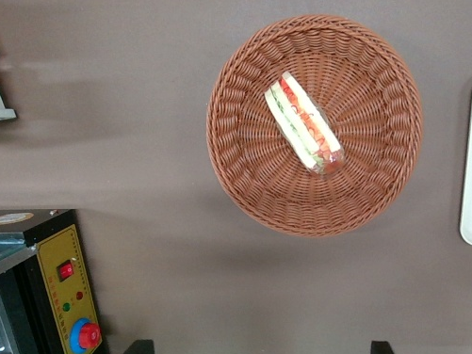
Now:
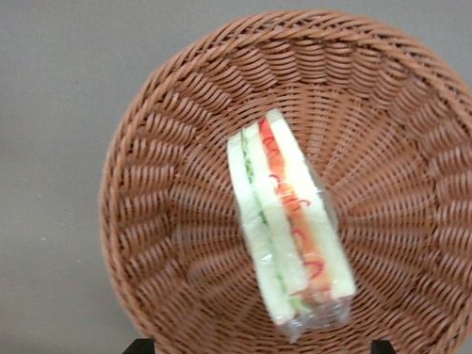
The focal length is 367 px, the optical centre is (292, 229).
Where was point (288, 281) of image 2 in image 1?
[310, 149]
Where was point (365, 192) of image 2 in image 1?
[343, 106]
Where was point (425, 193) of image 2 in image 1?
[377, 99]
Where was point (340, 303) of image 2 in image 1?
[335, 154]
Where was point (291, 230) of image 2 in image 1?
[307, 128]
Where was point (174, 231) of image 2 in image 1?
[243, 152]
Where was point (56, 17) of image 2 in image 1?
[156, 47]
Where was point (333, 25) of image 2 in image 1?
[307, 22]
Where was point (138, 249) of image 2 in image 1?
[229, 164]
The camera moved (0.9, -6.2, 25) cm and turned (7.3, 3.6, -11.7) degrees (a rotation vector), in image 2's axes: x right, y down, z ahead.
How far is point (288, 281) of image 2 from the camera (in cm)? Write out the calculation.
Same point in image 1: (310, 149)
Lens distortion: small
Without the rotation = (310, 149) rotated by (-7.3, -3.6, 11.7) degrees = (298, 200)
Shift in y = 200 - 281 = -81 px
Pixels from centre = 200 - 229 = -29 px
Depth = (focal length × move down - pixels from centre × move ahead) / shift = (367 × (-6.2) - (-29) × 25) / (-81) = (-2275.4 - (-725)) / (-81) = -1550.4 / (-81) = 19.1 cm
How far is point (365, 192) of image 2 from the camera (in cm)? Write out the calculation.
Same point in image 1: (343, 106)
Lens distortion: small
Without the rotation = (343, 106) rotated by (-7.3, -3.6, 11.7) degrees = (337, 167)
Shift in x = 337 - 365 = -28 px
Pixels from centre = 337 - 292 = 45 px
Depth = (focal length × move right - pixels from centre × move ahead) / shift = (367 × 0.9 - 45 × 25) / (-28) = (330.3 - 1125) / (-28) = -794.7 / (-28) = 28.4 cm
